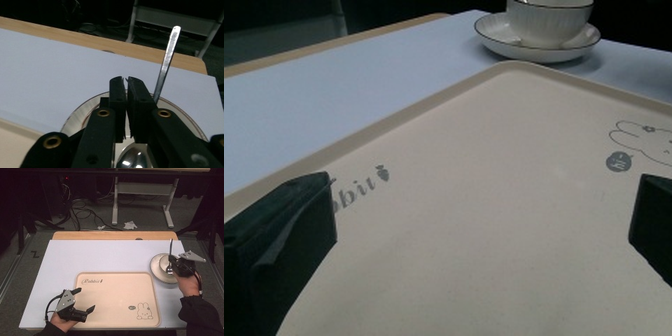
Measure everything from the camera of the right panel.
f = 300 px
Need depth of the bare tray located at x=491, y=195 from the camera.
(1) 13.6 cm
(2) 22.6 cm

2

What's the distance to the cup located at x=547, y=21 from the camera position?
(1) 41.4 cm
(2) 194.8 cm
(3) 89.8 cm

1

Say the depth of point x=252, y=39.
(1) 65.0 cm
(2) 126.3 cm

2

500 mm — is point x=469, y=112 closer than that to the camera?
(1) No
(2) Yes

2

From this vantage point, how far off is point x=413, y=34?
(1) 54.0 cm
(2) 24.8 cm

1

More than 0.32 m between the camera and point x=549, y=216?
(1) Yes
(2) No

2

